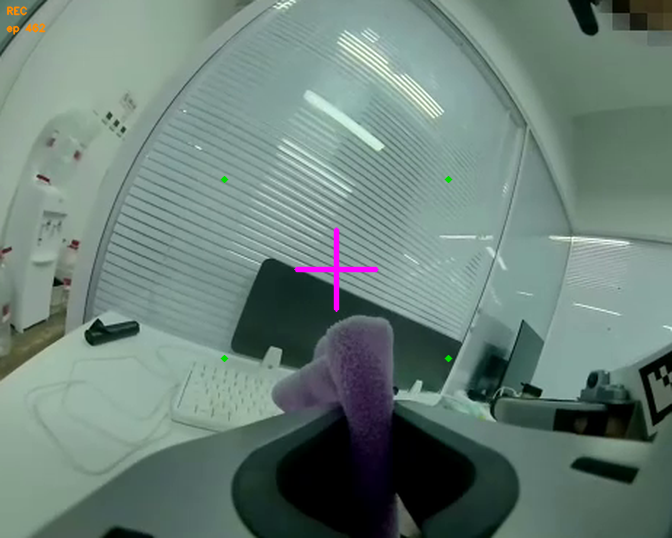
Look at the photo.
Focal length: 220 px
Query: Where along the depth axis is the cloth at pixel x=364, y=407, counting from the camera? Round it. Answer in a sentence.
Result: From the lens, the cloth at pixel x=364, y=407 is about 8 centimetres away.
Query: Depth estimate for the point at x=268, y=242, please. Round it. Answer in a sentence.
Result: The camera's distance to the point at x=268, y=242 comes out to 54 centimetres.
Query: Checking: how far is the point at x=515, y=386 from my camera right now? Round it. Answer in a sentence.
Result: The point at x=515, y=386 sits 83 centimetres from the camera.
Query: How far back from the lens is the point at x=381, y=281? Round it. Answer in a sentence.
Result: The point at x=381, y=281 lies at roughly 67 centimetres from the camera.
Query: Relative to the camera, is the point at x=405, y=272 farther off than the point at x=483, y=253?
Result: No.
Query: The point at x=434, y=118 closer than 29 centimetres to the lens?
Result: No.
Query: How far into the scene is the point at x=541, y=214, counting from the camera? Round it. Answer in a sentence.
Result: The point at x=541, y=214 is at a depth of 106 centimetres.
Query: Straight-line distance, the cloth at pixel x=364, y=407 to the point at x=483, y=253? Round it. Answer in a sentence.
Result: Going straight from the cloth at pixel x=364, y=407 to the point at x=483, y=253 covers 100 centimetres.
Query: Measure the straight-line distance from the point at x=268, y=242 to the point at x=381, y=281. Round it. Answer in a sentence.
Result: Going straight from the point at x=268, y=242 to the point at x=381, y=281 covers 35 centimetres.
